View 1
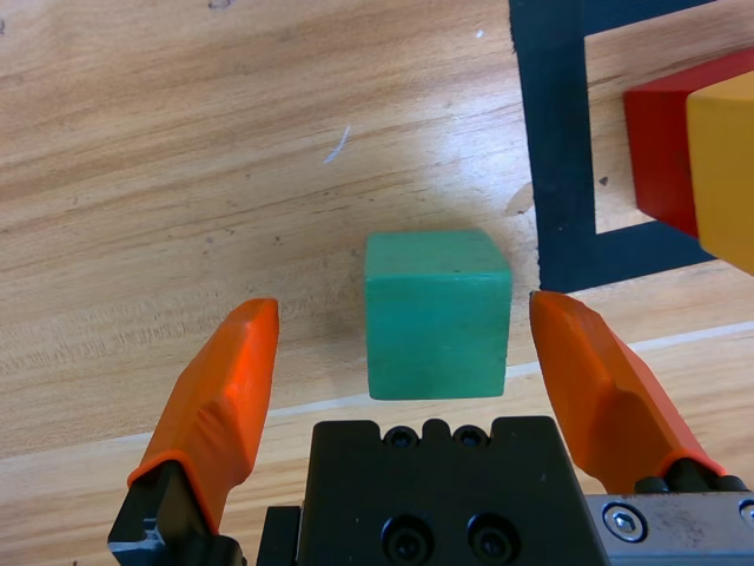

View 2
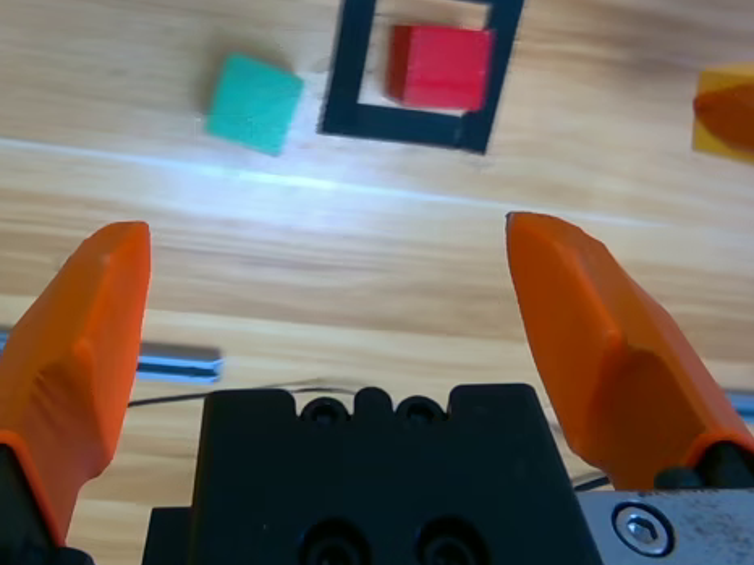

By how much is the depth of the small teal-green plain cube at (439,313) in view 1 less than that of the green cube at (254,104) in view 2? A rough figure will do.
184 millimeters.
